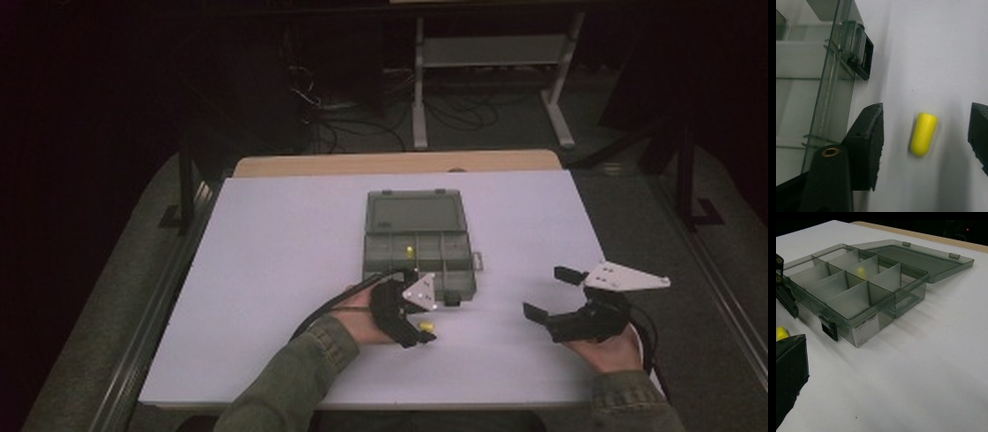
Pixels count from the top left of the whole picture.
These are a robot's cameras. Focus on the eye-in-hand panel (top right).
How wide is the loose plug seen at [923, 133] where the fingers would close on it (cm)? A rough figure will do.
Approx. 1 centimetre
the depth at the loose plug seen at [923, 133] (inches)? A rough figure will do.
Approx. 4 inches
